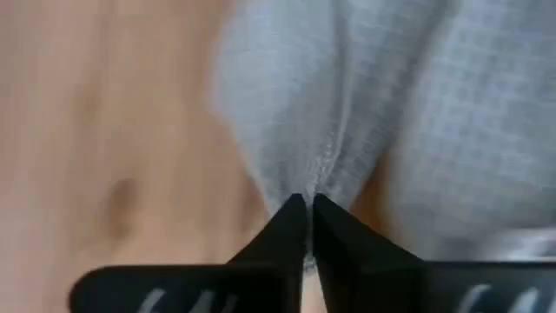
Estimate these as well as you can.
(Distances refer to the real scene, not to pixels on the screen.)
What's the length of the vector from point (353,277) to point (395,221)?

approximately 7.7 centimetres

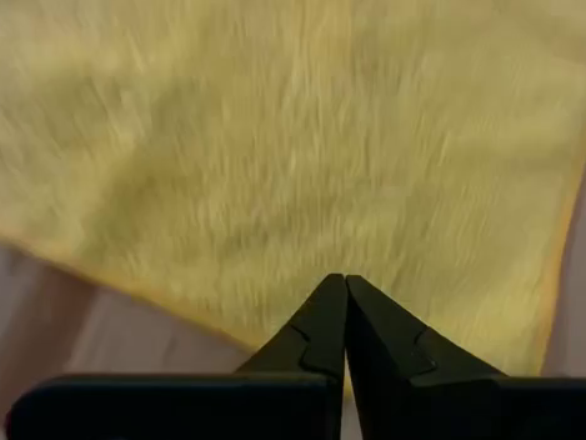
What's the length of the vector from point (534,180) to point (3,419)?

approximately 18.5 centimetres

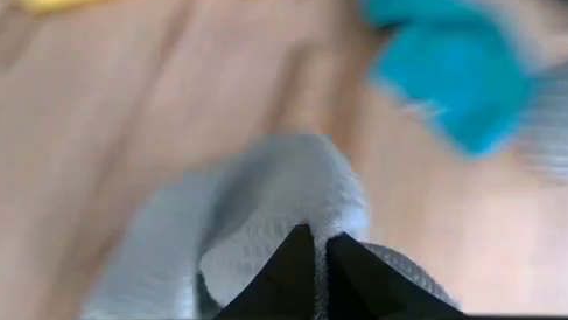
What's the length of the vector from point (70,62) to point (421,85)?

approximately 30.0 centimetres

